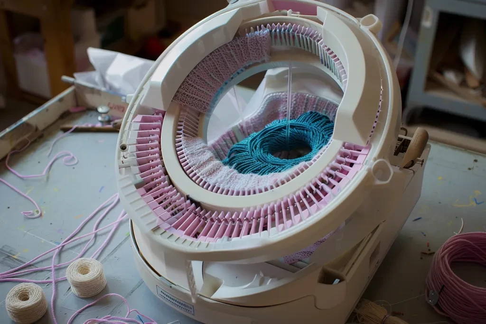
> Can you tell if the white twine ball at (86,277) is more than 180 cm away from the camera?
Options: No | Yes
No
> If I'm looking through this camera, how far away is the white label on machine?
Options: 49.8 cm | 71.9 cm | 34.5 cm | 103.9 cm
103.9 cm
> How far are the white label on machine at (175,301) and the spot at (311,18) from each other?
Options: 42.8 cm | 63.8 cm
42.8 cm
> From this vantage point, how far off is the spot at (43,184)?
Options: 253.2 cm | 502.6 cm | 127.6 cm | 997.7 cm
127.6 cm
> which is nearer, the white crumpled paper or the wooden knob
Options: the wooden knob | the white crumpled paper
the wooden knob
